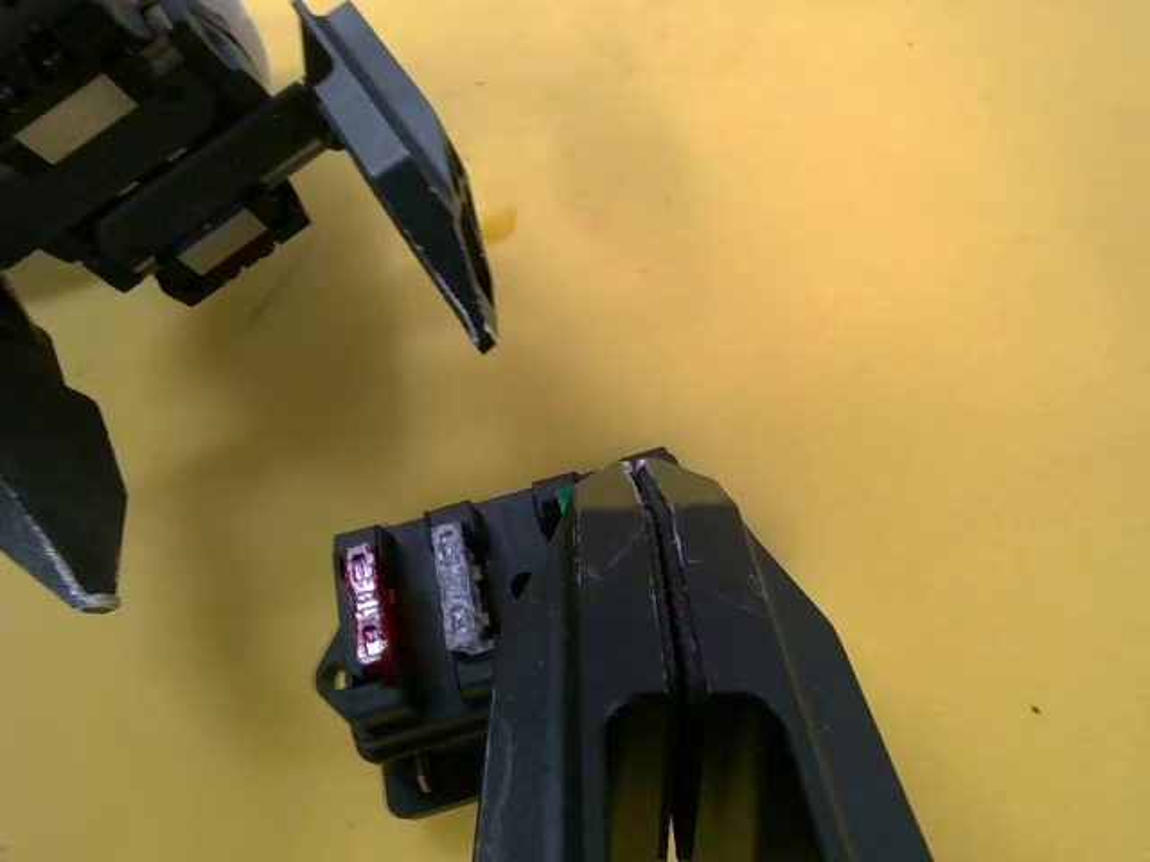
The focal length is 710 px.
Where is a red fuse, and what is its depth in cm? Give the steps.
Position in the image: (372, 602)
Edges: (362, 545), (382, 678)
Apparent size = √((382 − 362)² + (678 − 545)²) = 134 px
True size ≈ 2.2 cm
Distance from the camera = focal length × true size / apparent size = 710 × 2.2 / 134 = 11.7 cm
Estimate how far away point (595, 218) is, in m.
0.167
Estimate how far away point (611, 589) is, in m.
0.066
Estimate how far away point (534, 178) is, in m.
0.176
